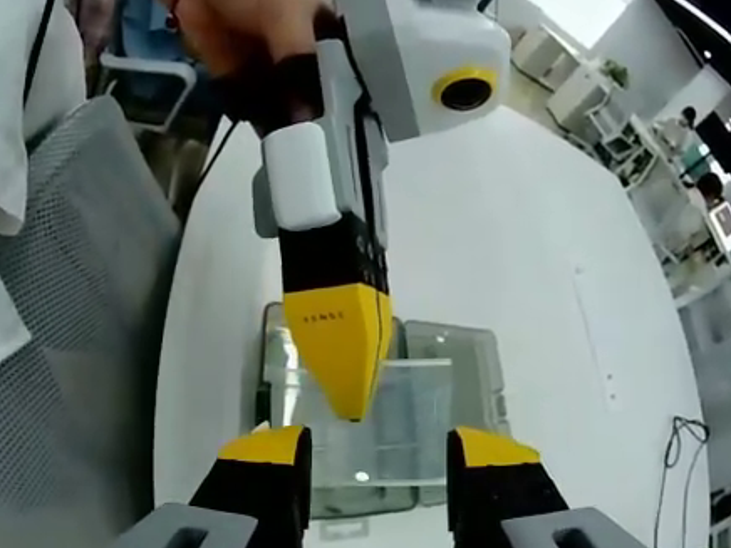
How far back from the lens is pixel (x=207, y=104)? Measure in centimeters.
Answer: 78 centimeters
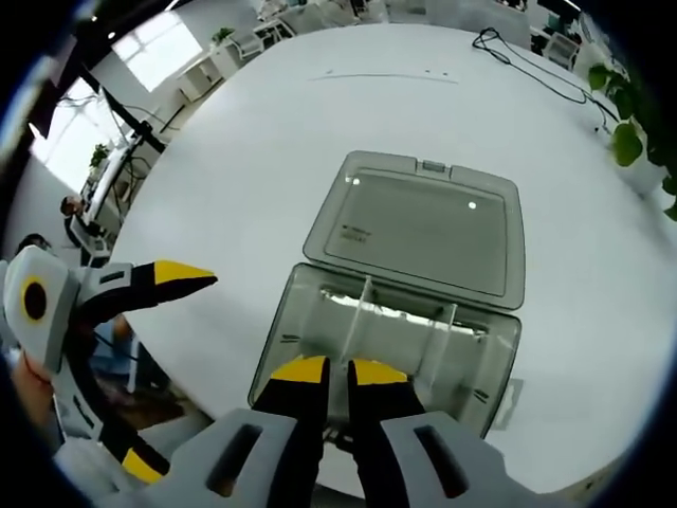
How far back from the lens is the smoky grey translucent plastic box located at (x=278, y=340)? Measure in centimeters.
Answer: 15 centimeters
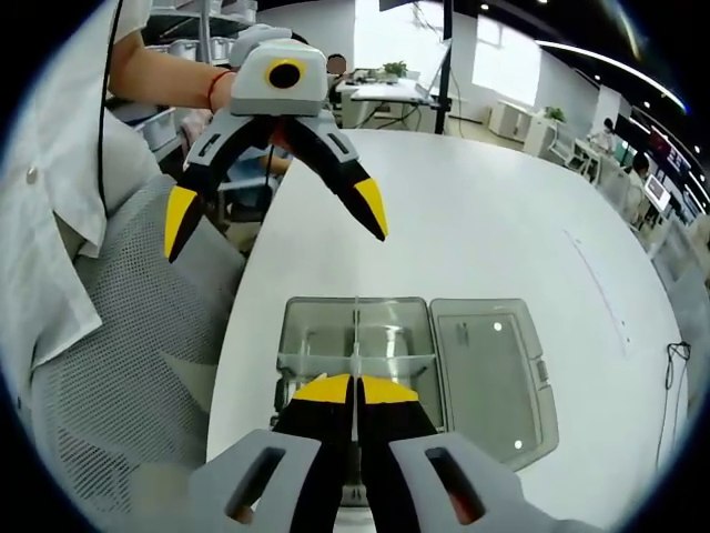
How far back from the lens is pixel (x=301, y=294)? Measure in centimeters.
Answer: 25 centimeters
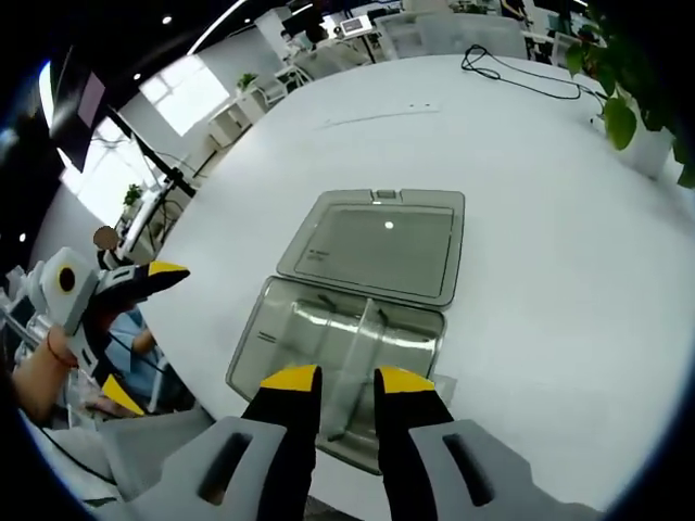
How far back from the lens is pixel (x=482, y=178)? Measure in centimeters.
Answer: 22 centimeters
